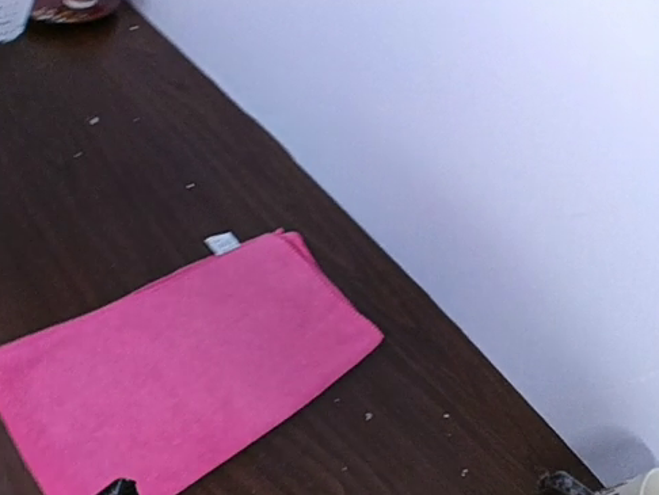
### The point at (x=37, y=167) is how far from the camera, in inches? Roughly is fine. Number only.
15

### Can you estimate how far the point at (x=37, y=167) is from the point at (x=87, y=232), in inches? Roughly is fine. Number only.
4

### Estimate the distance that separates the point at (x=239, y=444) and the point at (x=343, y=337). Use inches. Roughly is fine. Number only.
5

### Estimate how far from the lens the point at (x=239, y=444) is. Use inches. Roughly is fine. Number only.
12

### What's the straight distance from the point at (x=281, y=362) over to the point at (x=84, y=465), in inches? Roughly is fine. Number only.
7

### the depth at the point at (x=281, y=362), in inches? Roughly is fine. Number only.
14

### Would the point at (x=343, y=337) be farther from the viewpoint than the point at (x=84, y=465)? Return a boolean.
true

